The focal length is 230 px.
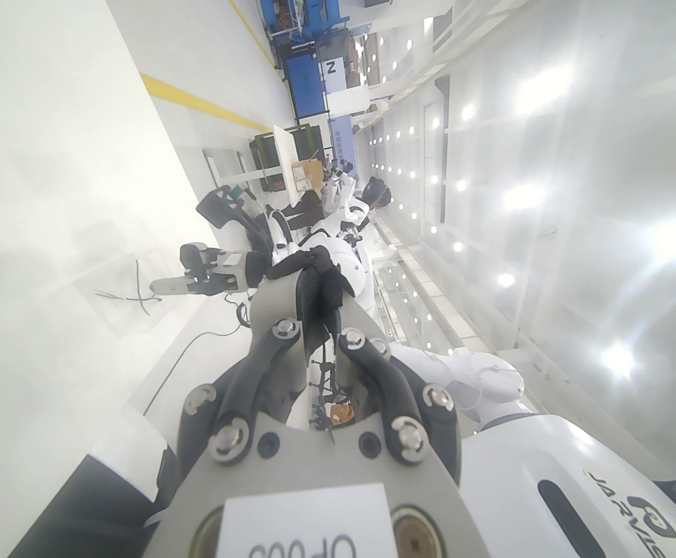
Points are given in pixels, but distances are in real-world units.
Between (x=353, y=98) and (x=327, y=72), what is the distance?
83.0 centimetres

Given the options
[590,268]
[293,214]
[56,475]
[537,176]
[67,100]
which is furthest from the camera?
[537,176]

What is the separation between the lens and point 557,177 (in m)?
3.55

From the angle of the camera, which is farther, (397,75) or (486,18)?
(397,75)

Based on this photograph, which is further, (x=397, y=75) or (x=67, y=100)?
(x=397, y=75)

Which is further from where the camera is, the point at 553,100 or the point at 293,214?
the point at 553,100

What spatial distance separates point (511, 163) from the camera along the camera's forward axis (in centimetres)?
414.6

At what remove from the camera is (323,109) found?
5.43 meters

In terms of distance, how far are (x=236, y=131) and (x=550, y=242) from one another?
4.86 meters

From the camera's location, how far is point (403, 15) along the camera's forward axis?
175.60 inches

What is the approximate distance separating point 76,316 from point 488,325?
6.34 meters

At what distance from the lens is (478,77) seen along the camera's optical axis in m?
4.43

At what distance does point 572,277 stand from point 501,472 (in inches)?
189.93

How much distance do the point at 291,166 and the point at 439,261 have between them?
5310 mm

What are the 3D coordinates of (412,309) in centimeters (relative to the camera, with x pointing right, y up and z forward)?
(229.7, -84.9, 620.1)

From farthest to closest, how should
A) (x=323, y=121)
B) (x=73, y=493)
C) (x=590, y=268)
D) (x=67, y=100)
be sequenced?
(x=323, y=121) > (x=590, y=268) > (x=73, y=493) > (x=67, y=100)

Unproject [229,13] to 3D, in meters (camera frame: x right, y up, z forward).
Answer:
(-1.161, 3.197, 2.858)

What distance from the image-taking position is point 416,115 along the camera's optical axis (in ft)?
19.99

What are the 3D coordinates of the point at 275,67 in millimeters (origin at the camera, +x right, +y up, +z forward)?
(-1015, 4266, 4808)

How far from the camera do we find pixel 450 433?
66 mm

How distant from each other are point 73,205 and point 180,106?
188.6cm

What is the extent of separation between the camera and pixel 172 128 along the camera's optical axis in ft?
5.02

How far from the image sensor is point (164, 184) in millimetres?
452
